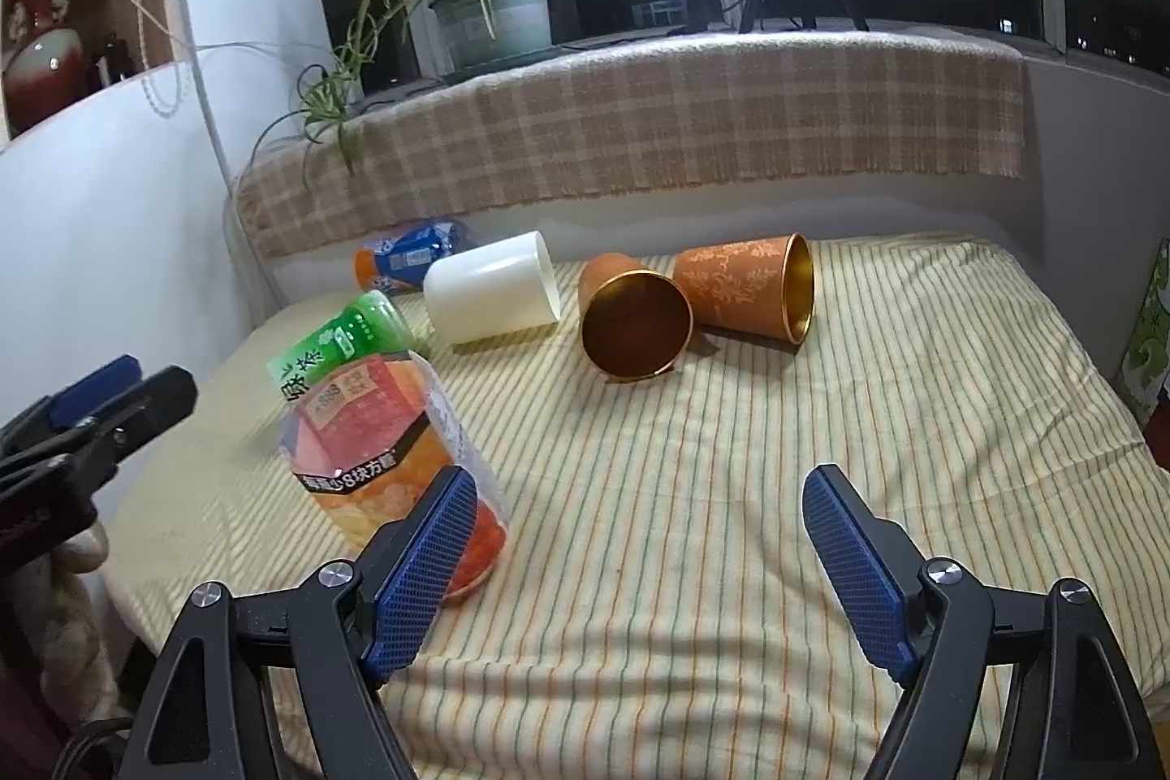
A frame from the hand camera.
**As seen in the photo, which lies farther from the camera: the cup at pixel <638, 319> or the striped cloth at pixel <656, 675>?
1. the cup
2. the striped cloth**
1

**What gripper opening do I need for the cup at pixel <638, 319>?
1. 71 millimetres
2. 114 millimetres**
1

